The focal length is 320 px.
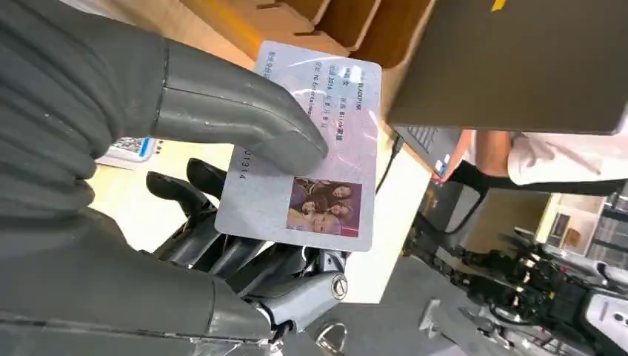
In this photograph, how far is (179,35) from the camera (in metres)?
0.243

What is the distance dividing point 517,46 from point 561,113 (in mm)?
96

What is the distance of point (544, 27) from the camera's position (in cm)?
31.3

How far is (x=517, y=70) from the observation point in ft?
1.060

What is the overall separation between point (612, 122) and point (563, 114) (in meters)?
0.035

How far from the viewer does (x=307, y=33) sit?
7.61 inches

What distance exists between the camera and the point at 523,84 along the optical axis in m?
0.313

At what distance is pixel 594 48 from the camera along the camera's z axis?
0.272m

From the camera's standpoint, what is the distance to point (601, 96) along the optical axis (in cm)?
25.7

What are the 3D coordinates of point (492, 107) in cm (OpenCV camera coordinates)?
(18.7, -7.6, 33.3)

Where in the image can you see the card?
(338,112)

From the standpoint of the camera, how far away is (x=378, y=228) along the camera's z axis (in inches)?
20.42

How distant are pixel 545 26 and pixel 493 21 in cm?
6.3

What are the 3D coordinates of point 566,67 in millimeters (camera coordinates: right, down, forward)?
(227, -101, 285)

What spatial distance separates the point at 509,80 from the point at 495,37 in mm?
63
